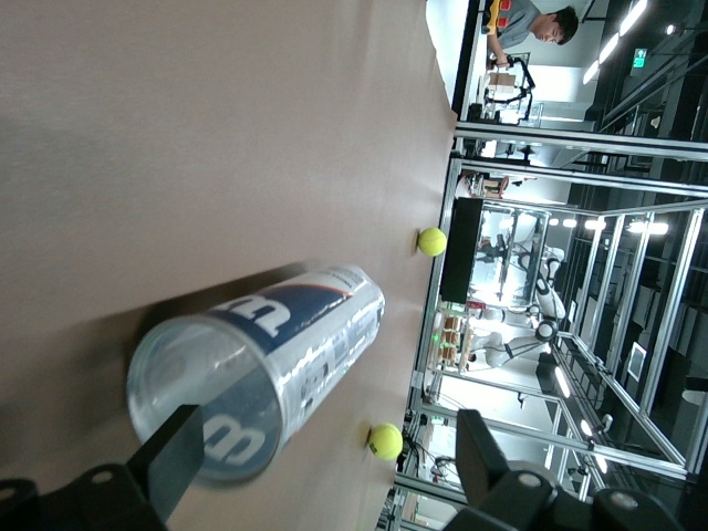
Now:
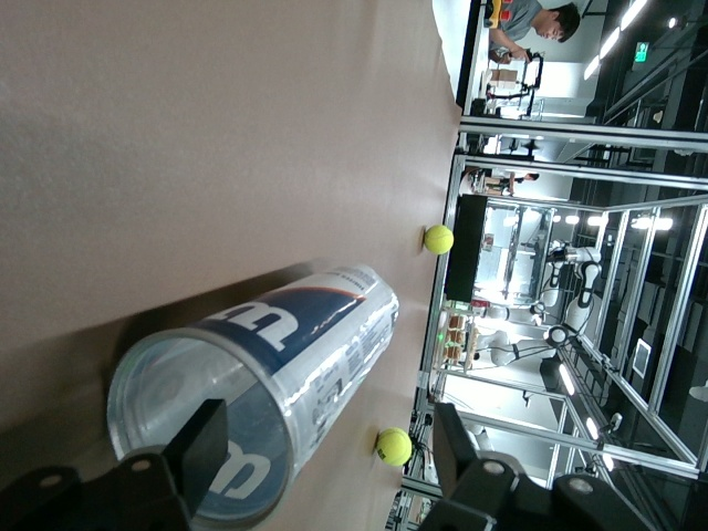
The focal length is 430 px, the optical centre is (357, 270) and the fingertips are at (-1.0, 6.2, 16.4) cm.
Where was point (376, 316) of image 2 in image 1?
[362, 312]
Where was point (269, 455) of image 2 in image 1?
[264, 428]
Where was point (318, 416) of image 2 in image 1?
[306, 393]
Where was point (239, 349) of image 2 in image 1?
[241, 333]
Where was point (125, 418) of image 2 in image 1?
[141, 392]
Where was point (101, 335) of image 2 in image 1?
[124, 321]
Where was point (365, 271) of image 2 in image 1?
[355, 271]
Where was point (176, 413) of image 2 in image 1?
[184, 390]
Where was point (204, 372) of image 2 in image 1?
[208, 356]
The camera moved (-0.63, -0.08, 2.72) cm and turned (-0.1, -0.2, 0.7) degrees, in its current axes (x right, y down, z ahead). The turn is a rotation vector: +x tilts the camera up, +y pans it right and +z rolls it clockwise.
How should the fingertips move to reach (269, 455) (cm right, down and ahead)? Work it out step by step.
Match in image 1: (264, 428)
Lens distortion: small
Without the rotation = (264, 428) rotated by (0.1, 0.2, -0.7) degrees = (268, 428)
Parallax in y = 428 - 455 = -27 px
Pixels from centre = 428 - 270 = 158 px
Depth = (focal length · move down - pixels from centre · move ahead) / parallax = (430 · (-0.08) - 158 · 2.72) / (-27) = (-34.4 - 429.76) / (-27) = -464.16 / (-27) = 17.2 cm
Right of the camera = (x - centre x) · depth / focal length = (269 - 357) · 17.2 / 430 = -3.5 cm
Down from the camera = (y - centre y) · depth / focal length = (455 - 270) · 17.2 / 430 = 7.4 cm
Offset = (right, down, depth) - fingertips = (-3.5, 7.4, 17.2) - (-1.0, 6.2, 16.4) = (-2.5, 1.2, 0.8) cm
Between the fingers? maybe
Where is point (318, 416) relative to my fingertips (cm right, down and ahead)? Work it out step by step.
Match in image 1: (306, 393)
Lens distortion: small
Without the rotation = (306, 393) rotated by (0.1, 0.2, -0.7) degrees = (309, 393)
Parallax in y = 393 - 416 = -23 px
Pixels from centre = 393 - 270 = 123 px
Depth = (focal length · move down - pixels from centre · move ahead) / parallax = (430 · (-0.08) - 123 · 2.72) / (-23) = (-34.4 - 334.56) / (-23) = -368.96 / (-23) = 16.0 cm
Right of the camera = (x - centre x) · depth / focal length = (318 - 357) · 16.0 / 430 = -1.5 cm
Down from the camera = (y - centre y) · depth / focal length = (416 - 270) · 16.0 / 430 = 5.4 cm
Offset = (right, down, depth) - fingertips = (-1.5, 5.4, 16.0) - (-1.0, 6.2, 16.4) = (-0.5, -0.8, -0.4) cm
Between the fingers? yes
